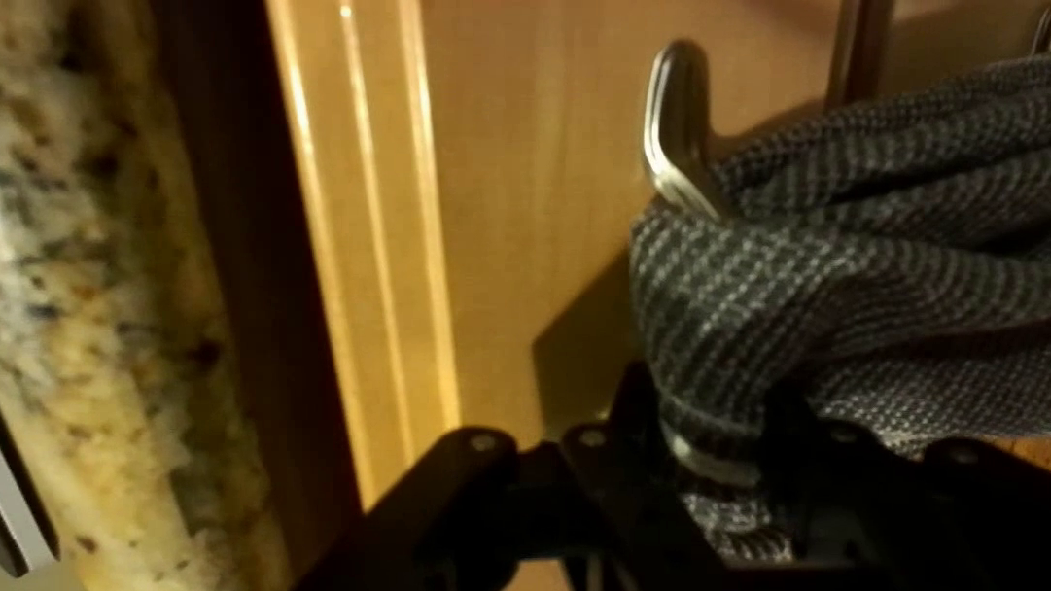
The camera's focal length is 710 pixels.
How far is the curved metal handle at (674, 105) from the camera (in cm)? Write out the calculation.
Real span ≈ 3.1 cm
Endpoints: (664, 48), (694, 213)
Apparent span = √((694 − 664)² + (213 − 48)²) = 168 px
Distance from the camera = focal length × real span ÷ apparent span = 710 × 3.1 ÷ 168 = 13.1 cm
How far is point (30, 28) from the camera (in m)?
0.09
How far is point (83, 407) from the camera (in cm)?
10.6
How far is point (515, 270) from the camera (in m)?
0.13
